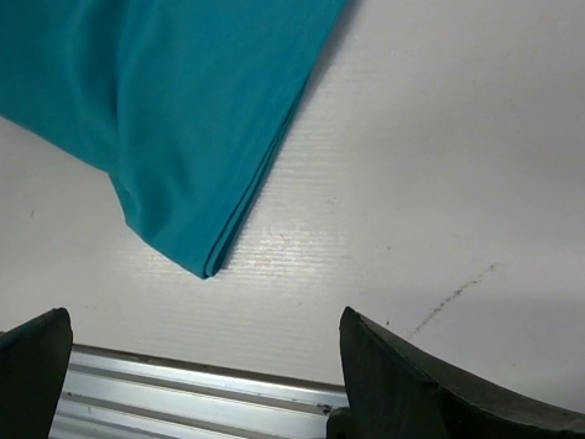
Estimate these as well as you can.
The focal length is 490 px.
end effector to the teal soft-cloth t-shirt at (165, 74) axial (centimetres): 20.6
the teal soft-cloth t-shirt at (165, 74) side-to-side offset (centimetres; use signs: + is right): -3.1
